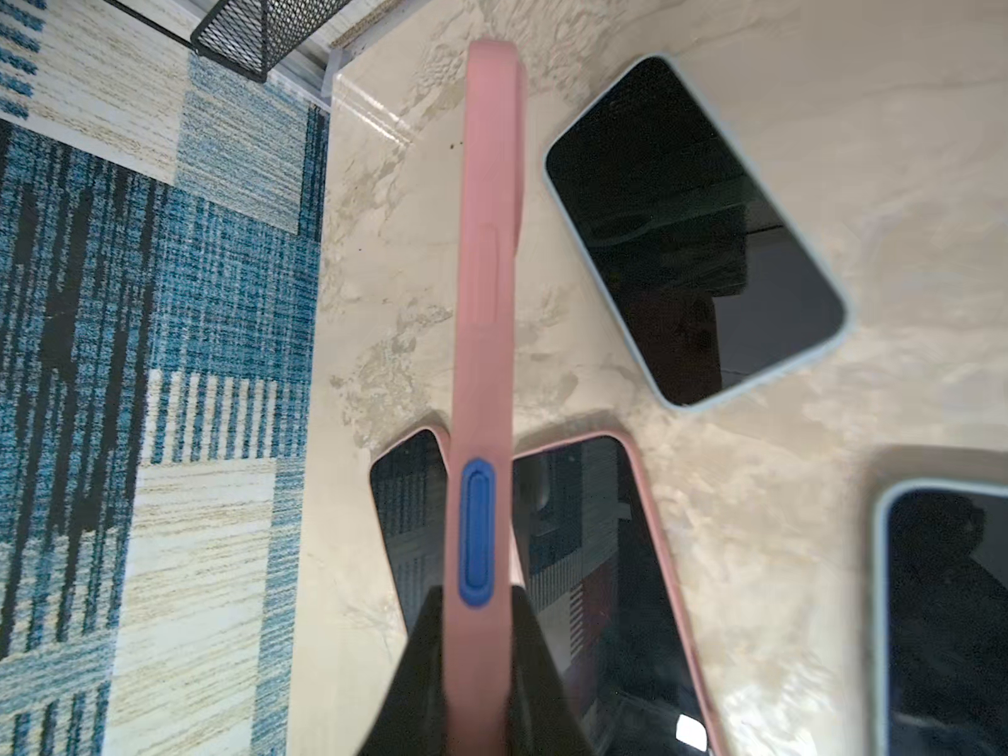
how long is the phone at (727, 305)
14.9 cm
